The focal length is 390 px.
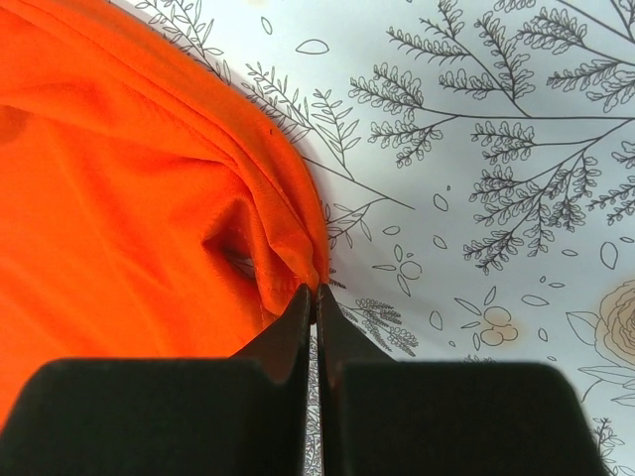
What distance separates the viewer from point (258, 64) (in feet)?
0.46

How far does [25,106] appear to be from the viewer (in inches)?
6.73

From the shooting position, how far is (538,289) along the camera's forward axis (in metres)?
0.14

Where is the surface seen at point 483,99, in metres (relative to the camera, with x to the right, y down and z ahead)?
(0.052, -0.045, 0.121)

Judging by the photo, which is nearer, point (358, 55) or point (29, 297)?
point (358, 55)

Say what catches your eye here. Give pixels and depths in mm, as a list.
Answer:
- shirt (130,198): 181 mm

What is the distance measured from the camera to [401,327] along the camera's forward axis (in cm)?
16.3

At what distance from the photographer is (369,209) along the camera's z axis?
0.15 m

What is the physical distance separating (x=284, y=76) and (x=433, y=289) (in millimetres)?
96

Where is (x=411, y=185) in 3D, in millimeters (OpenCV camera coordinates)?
(33, -20, 139)

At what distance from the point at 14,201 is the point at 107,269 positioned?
0.219ft

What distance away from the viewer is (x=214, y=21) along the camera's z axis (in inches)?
5.43

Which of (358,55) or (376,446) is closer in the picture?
(376,446)

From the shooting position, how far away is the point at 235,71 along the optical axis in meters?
0.14

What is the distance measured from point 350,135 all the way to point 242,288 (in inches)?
3.17

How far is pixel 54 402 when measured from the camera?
0.03 metres

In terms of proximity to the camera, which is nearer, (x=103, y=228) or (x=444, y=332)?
(x=444, y=332)

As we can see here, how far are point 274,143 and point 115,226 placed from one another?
0.10m
